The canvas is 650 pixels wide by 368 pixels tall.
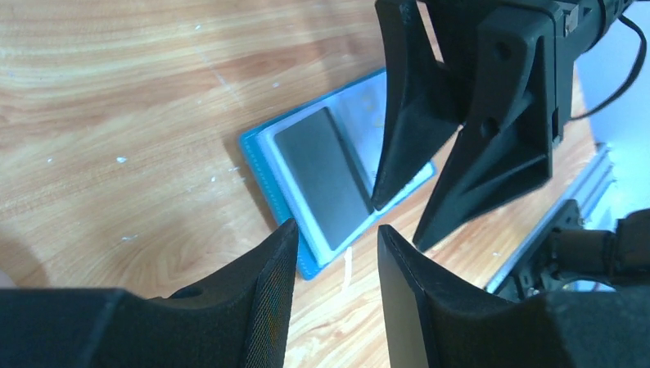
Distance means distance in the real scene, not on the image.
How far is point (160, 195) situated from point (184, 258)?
37 millimetres

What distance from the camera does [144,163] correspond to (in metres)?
0.189

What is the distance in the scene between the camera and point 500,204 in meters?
0.187

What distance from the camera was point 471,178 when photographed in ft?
0.560

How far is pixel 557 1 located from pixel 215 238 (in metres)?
0.199

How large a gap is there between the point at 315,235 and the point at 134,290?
0.343 feet

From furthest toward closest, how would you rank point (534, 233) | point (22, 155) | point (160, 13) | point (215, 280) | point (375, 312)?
point (534, 233), point (375, 312), point (160, 13), point (22, 155), point (215, 280)

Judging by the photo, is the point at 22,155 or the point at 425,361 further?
the point at 22,155

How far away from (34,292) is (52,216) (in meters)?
0.162

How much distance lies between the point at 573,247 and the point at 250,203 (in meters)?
0.397

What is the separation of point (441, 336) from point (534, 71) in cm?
12.1

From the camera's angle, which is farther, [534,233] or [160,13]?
[534,233]

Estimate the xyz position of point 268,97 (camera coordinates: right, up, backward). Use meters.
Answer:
(-0.037, 0.057, -0.233)

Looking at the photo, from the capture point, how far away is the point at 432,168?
1.026ft

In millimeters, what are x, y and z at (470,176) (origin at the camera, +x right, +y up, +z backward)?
(71, 4, -169)

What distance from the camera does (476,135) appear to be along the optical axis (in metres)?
0.154

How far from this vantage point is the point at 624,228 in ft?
1.208

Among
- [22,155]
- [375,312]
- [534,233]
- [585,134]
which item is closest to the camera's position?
[22,155]

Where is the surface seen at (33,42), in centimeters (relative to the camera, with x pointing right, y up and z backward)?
(-13.4, 6.5, -16.7)

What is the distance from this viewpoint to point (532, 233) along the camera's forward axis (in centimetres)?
42.8

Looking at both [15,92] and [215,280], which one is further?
[15,92]

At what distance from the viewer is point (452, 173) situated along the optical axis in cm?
16.8

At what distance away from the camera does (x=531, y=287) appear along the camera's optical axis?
1.311 ft
